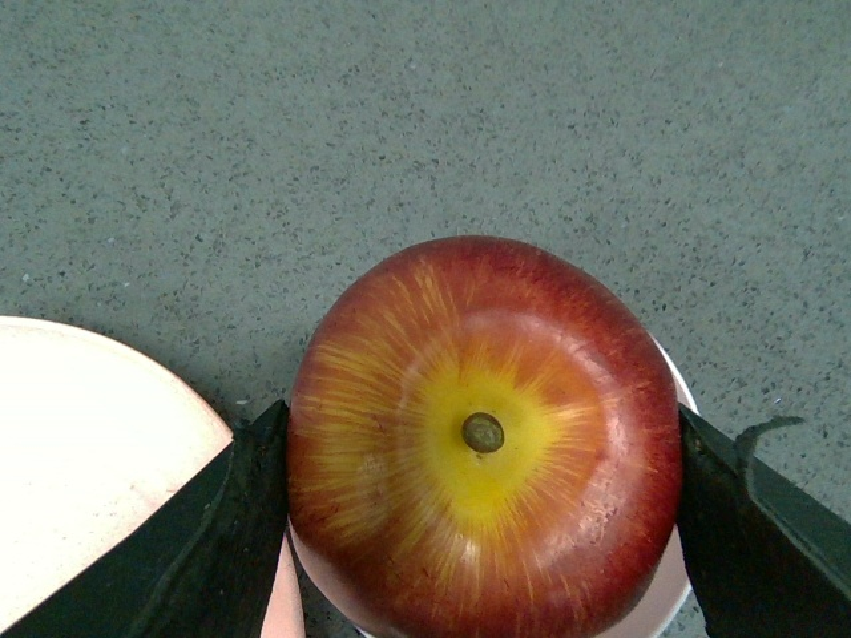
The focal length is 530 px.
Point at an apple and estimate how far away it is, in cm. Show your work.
Location: (486, 465)
Edge pixels: (289, 437), (678, 437)
Apparent span = 678 − 289 = 389 px
Real span ≈ 6.4 cm
Distance from the camera = focal length × real span ÷ apparent span = 530 × 6.4 ÷ 389 = 8.7 cm
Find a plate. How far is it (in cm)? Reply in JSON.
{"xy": [87, 472], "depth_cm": 17.9}
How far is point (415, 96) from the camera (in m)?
0.265
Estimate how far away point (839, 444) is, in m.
0.211
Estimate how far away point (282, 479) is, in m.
0.088
